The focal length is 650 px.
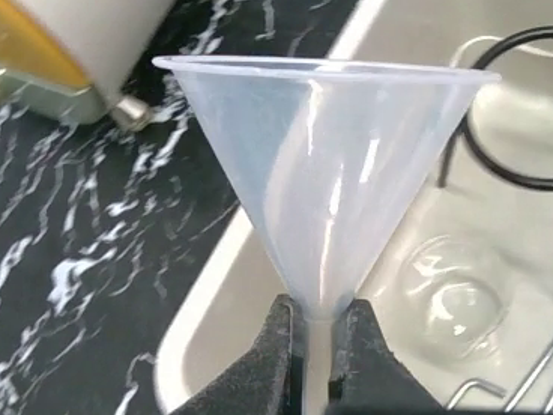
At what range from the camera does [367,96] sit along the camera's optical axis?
0.361ft

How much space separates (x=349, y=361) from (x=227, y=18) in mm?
460

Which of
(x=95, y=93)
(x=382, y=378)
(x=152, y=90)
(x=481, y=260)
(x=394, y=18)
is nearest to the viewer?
(x=382, y=378)

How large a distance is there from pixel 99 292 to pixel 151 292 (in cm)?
3.9

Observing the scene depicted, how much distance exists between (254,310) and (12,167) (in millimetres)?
313

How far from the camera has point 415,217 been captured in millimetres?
407

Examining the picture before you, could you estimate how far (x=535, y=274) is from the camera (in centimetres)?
36.8

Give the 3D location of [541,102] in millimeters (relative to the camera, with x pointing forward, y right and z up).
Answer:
(407, 172, 68)

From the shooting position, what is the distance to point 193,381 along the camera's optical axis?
0.882ft

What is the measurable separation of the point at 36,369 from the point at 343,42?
0.31m

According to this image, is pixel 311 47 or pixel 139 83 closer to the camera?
pixel 311 47

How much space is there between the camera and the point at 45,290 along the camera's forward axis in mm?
484

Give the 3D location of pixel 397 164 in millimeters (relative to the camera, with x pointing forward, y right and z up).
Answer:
(116, 22, 8)

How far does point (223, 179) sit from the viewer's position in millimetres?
469

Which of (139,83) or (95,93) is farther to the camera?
(139,83)

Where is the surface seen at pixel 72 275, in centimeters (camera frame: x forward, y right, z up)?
(48.1, -14.2, -4.9)

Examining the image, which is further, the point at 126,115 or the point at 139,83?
the point at 139,83

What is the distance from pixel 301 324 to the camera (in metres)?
0.12

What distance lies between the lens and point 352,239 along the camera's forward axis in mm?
120

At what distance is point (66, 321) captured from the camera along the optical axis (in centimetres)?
46.8

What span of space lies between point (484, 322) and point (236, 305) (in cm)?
16.1

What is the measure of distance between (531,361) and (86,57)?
0.31 m

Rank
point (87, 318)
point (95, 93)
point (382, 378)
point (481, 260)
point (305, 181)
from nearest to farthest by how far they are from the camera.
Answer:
point (382, 378) → point (305, 181) → point (481, 260) → point (95, 93) → point (87, 318)
